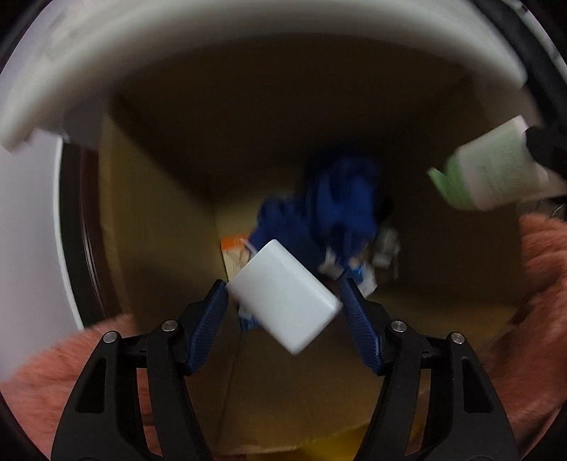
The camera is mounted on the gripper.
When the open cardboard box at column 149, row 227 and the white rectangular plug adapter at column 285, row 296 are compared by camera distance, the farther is the open cardboard box.
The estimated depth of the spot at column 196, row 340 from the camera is 0.067m.
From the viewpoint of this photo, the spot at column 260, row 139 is 0.253m away.
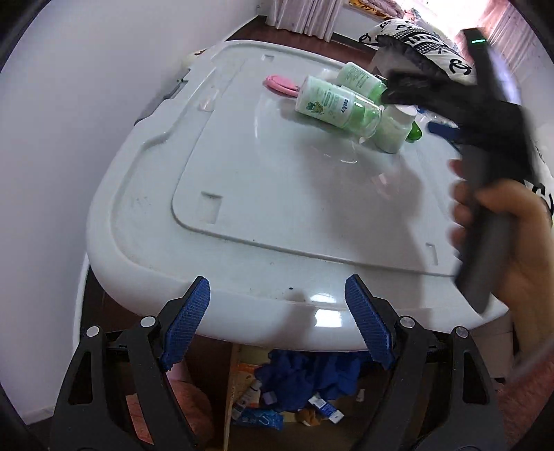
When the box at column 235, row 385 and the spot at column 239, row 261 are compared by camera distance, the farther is the box at column 235, row 385.
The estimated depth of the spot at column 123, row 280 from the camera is 0.114m.
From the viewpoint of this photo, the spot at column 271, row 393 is 0.344m away.
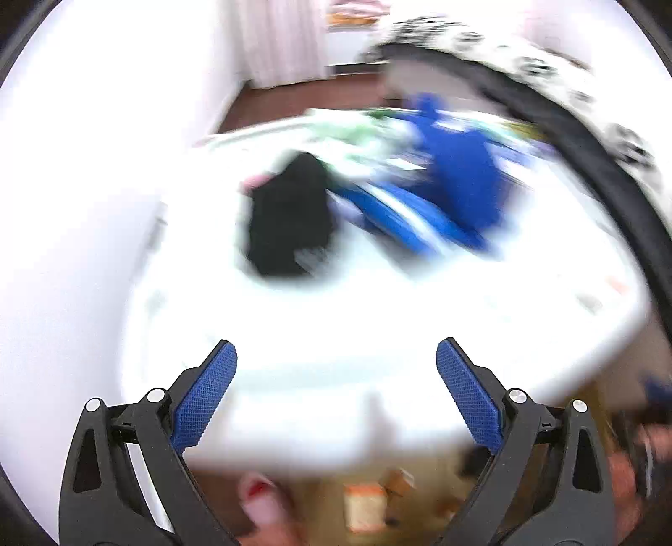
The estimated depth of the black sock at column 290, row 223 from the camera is 0.196m.
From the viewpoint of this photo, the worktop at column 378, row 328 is 0.191m away.
